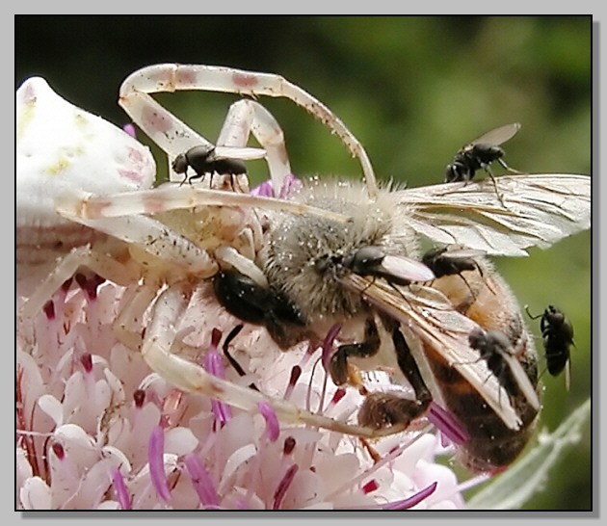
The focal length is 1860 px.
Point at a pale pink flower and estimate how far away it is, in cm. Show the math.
Position in the image: (186, 433)
Opposite edges: (20, 390), (456, 483)
Apparent size = √((456 - 20)² + (483 - 390)²) = 446 px
True size ≈ 1.6 cm
Depth = focal length · true size / apparent size = 1860 · 1.6 / 446 = 6.7 cm
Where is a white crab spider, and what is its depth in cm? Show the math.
Position in the image: (171, 226)
Opposite edges: (142, 70), (214, 397)
Apparent size = √((214 - 142)² + (397 - 70)²) = 335 px
True size ≈ 1.2 cm
Depth = focal length · true size / apparent size = 1860 · 1.2 / 335 = 6.7 cm
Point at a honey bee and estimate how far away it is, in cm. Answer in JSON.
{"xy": [413, 297], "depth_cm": 6.0}
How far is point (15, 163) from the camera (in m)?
0.066
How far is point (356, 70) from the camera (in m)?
0.092
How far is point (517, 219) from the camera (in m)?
0.068
